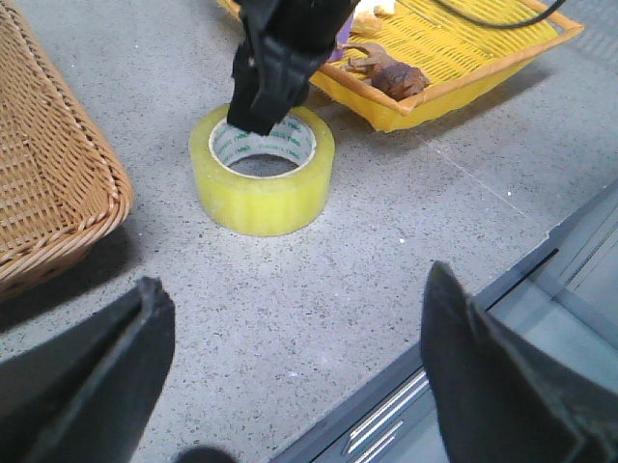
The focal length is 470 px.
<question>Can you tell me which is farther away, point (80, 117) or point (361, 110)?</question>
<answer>point (361, 110)</answer>
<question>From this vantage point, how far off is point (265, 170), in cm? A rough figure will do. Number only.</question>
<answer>41</answer>
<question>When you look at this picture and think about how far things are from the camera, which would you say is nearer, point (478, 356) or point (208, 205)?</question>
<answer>point (478, 356)</answer>
